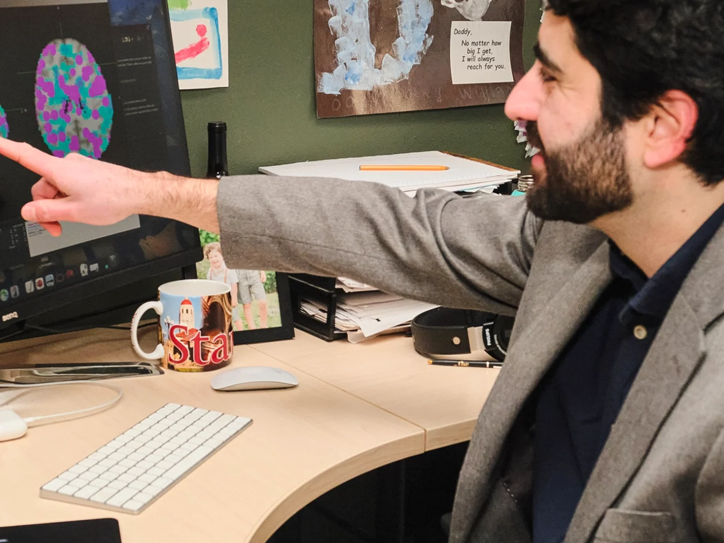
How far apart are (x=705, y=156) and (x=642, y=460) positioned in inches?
11.3

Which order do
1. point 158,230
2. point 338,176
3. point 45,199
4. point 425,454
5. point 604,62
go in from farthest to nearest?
point 425,454
point 338,176
point 158,230
point 45,199
point 604,62

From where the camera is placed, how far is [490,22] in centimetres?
216

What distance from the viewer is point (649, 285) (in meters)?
1.04

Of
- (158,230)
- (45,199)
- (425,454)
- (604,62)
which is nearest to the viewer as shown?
(604,62)

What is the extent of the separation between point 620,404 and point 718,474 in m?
0.25

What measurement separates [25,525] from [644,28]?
76 cm

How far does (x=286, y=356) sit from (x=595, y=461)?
2.02ft

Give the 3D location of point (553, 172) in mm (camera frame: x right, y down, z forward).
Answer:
(193, -100, 1072)

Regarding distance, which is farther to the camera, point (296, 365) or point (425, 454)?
point (425, 454)

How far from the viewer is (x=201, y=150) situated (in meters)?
1.80

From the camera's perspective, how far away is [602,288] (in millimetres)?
1153

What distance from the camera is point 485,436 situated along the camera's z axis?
1.18m

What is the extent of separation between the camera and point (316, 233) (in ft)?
4.37

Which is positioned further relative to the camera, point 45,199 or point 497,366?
point 497,366

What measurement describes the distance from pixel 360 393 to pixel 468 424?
17 cm

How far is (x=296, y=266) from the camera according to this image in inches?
53.1

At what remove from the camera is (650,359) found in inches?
38.1

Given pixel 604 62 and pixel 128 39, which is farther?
pixel 128 39

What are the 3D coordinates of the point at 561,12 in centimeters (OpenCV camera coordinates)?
(20, -25, 105)

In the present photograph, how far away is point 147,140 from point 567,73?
677mm

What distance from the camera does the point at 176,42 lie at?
173 cm

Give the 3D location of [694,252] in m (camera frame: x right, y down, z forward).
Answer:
(0.32, -0.02, 1.02)
